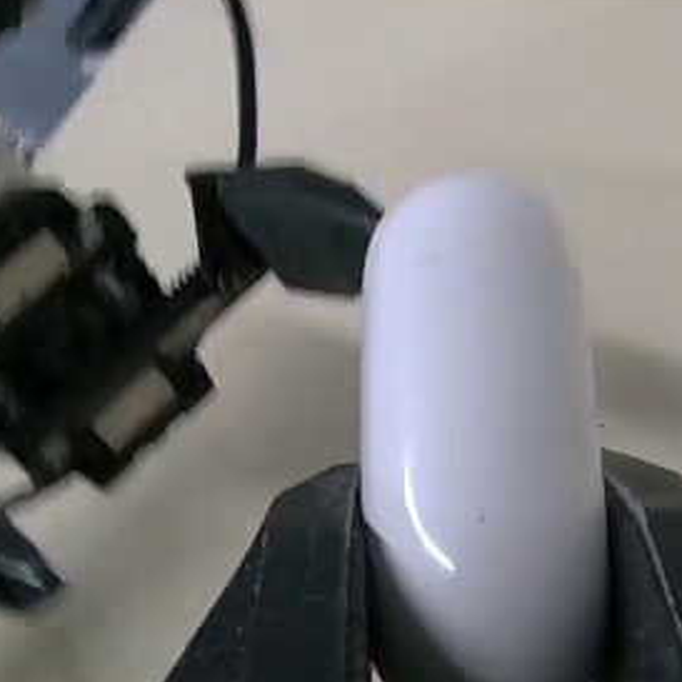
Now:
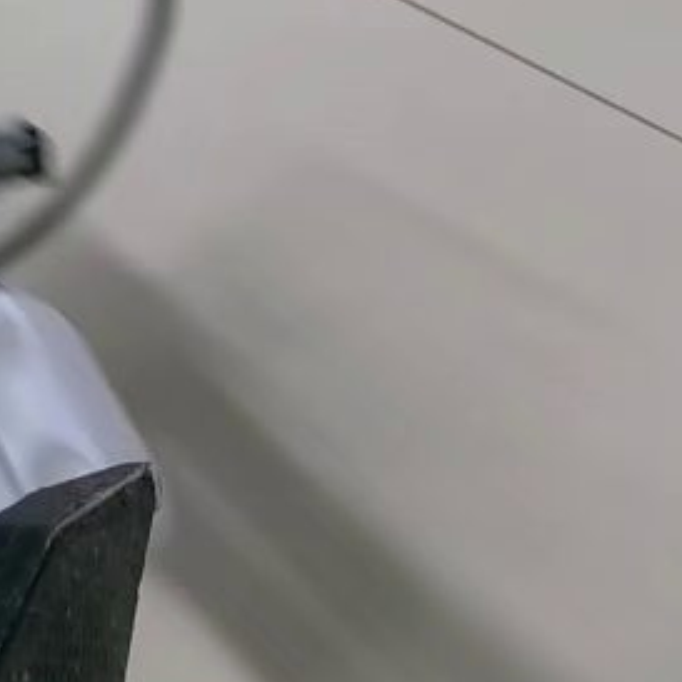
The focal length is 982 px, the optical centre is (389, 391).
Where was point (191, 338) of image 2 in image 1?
hidden
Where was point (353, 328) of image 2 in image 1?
[623, 300]
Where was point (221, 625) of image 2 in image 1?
hidden
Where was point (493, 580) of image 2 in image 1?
out of view
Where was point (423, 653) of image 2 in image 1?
out of view
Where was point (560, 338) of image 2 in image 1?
out of view
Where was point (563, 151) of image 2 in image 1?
out of view
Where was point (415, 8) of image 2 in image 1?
out of view
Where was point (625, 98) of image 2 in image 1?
out of view
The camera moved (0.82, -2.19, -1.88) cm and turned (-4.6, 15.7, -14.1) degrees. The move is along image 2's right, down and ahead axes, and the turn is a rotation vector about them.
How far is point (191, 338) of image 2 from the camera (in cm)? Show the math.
Match in image 1: hidden, so can't triangulate
Estimated depth ≈ 32.7 cm
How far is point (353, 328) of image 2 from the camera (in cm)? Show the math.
Match in image 1: (623, 300)
Lens distortion: small
Corrected for the turn = (623, 300) rotated by (4.6, -15.7, 14.1) degrees = (377, 250)
Shift in y = 250 − 328 = -78 px
Pixels from centre = 250 − 391 = -141 px
Depth = (focal length × move down − pixels from centre × move ahead) / shift = (982 × (-2.19) − (-141) × (-1.88)) / (-78) = (-2150.58 − 265.08) / (-78) = -2415.66 / (-78) = 31.0 cm
